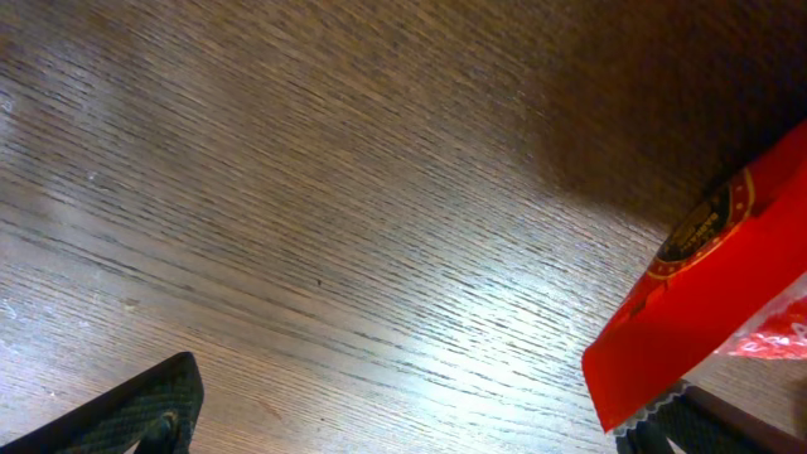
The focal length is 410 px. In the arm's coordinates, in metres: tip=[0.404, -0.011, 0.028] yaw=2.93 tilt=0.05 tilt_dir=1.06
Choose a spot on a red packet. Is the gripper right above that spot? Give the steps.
Red packet: at (715, 302)
Spot straight below the gripper: (404, 276)
Error right in the image ≈ 0.057 m
Error up in the image ≈ 0.030 m (as if seen from straight overhead; perspective puts the point's pixel below the landing spot)
Image right, in the arm's axes = (cos(yaw), sin(yaw)) = (cos(2.93), sin(2.93)) = (-0.978, 0.210)
Image up, in the arm's axes = (-sin(yaw), cos(yaw)) = (-0.210, -0.978)
Move = error right * image right + error up * image up = 0.057 * (-0.978, 0.210) + 0.030 * (-0.210, -0.978) = (-0.062, -0.017) m
New position = tip + move = (0.404, -0.011) + (-0.062, -0.017) = (0.342, -0.028) m
Length of the move = sqrt((-0.062)^2 + (-0.017)^2) = 0.064 m
Lined up (within 0.02 m)? 0.064 >= 0.02, so no
